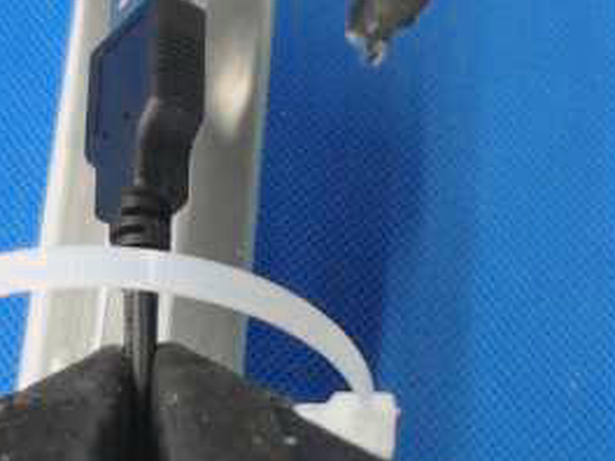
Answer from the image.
I need to know which of pixel (x=585, y=338) and pixel (x=145, y=15) is farther from the camera. Reply in plain English.
Pixel (x=585, y=338) is further away.

Is it more than 50 centimetres from the camera to pixel (x=483, y=303)? True or false?
False

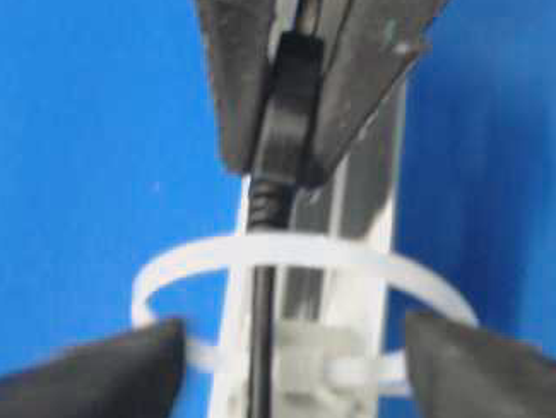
I need to know which of pixel (x=551, y=72) and pixel (x=346, y=273) is farther from the camera. Reply in plain English.
Pixel (x=551, y=72) is further away.

Is it more than 60 centimetres from the camera to pixel (x=82, y=12)? True or false?
False

